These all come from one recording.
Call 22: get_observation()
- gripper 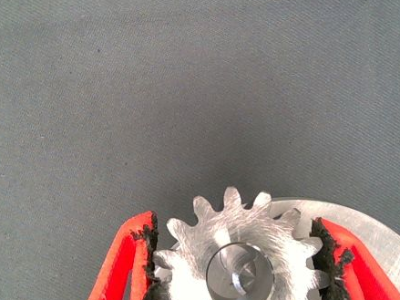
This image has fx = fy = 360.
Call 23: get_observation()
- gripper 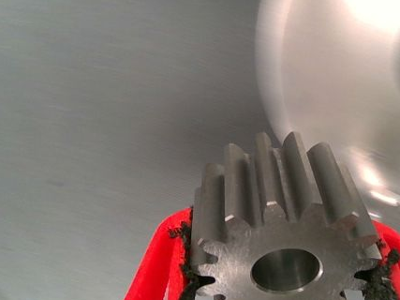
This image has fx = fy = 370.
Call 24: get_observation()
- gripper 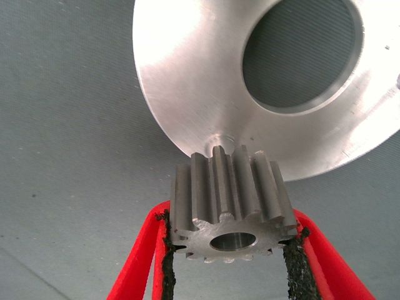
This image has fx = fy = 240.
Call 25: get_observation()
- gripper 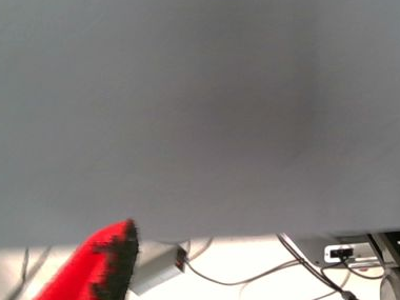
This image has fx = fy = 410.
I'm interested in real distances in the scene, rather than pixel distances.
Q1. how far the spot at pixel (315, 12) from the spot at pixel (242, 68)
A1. approx 1.7 inches

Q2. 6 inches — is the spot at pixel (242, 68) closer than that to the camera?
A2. Nope

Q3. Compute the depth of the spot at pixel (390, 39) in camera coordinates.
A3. I'd estimate 7.4 inches.

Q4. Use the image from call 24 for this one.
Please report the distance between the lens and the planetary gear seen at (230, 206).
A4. Close to 2.7 inches.

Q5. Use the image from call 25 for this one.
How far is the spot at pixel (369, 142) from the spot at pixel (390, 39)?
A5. About 2.3 inches.

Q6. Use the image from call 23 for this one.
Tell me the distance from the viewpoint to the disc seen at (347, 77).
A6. About 4.4 inches.

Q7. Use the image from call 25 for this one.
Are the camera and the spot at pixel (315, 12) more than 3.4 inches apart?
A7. Yep

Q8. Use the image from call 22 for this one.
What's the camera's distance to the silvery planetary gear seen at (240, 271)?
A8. Its depth is about 3.1 inches.

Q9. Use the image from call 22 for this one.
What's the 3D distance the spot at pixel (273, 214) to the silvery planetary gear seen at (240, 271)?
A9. Approximately 2.2 inches.

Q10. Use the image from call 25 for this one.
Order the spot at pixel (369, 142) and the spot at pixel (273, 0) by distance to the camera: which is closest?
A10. I'd say the spot at pixel (273, 0).

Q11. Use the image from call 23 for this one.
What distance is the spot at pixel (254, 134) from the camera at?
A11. It's 5.2 inches away.

